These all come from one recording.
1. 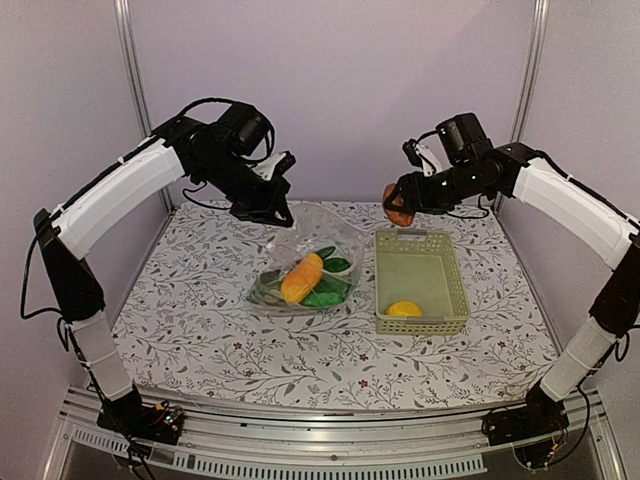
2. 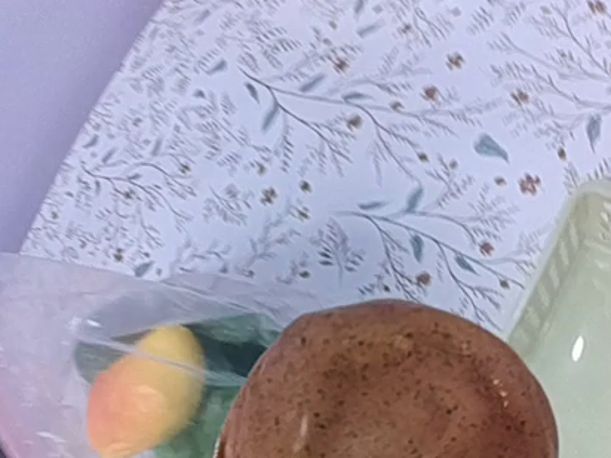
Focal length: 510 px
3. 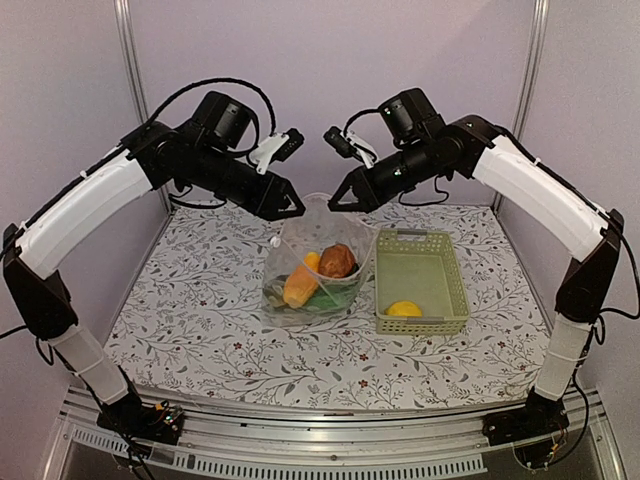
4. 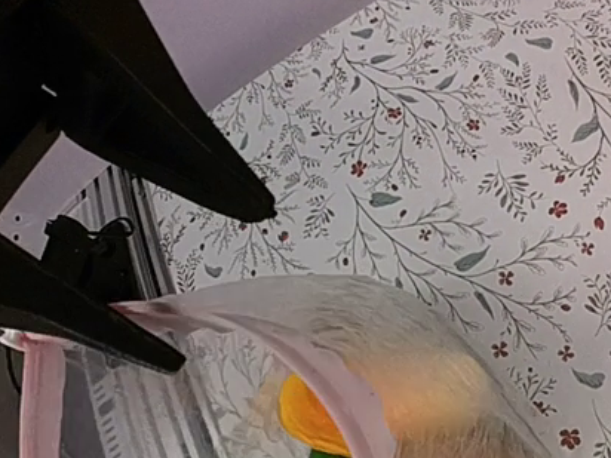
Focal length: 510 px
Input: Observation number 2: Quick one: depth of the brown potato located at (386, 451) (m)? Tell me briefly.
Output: That's 0.066 metres.
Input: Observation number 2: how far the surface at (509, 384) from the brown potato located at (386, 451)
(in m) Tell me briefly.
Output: Roughly 0.022 metres.
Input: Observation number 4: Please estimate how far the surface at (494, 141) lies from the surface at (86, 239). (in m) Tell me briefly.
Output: The distance is about 0.436 metres.
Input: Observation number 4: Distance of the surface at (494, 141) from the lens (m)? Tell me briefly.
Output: About 0.462 metres.
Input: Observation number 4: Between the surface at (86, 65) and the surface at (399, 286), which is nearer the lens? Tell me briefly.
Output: It looks like the surface at (86, 65) is nearer.
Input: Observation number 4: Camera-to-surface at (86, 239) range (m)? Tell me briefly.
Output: 0.519 metres, roughly.
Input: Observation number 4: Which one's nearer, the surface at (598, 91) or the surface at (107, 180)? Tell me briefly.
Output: The surface at (598, 91), by the look of it.
